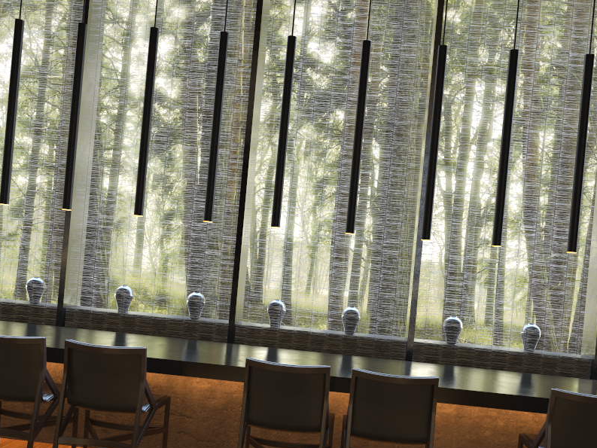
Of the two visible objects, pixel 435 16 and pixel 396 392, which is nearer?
pixel 396 392

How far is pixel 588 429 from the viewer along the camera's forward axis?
3.37m

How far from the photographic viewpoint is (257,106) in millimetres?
5864

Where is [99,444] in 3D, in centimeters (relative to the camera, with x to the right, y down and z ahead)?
(-109, 121, 362)

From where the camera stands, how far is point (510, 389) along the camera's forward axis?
400 centimetres

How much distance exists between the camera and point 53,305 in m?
5.80

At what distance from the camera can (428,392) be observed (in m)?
3.46

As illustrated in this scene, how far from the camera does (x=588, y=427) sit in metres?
3.37

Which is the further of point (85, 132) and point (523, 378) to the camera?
point (85, 132)

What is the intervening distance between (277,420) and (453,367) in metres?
1.76

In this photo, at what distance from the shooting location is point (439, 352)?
544cm

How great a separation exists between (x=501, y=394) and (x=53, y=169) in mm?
17871

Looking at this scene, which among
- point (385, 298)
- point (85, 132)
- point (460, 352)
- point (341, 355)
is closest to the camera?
point (341, 355)

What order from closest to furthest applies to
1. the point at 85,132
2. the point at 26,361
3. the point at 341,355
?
the point at 26,361, the point at 341,355, the point at 85,132

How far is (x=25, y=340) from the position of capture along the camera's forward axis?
3.65m

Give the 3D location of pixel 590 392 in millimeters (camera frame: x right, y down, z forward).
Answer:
(1860, 1072, 4145)

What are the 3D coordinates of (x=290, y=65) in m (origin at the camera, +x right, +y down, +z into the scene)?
(-0.05, -1.04, 4.46)

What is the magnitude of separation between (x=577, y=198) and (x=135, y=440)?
9.95 ft

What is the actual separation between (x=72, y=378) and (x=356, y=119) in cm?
236

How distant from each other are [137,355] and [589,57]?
10.9 feet

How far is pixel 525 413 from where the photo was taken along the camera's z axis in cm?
413

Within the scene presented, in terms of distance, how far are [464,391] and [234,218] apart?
15308mm

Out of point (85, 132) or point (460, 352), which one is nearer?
point (460, 352)
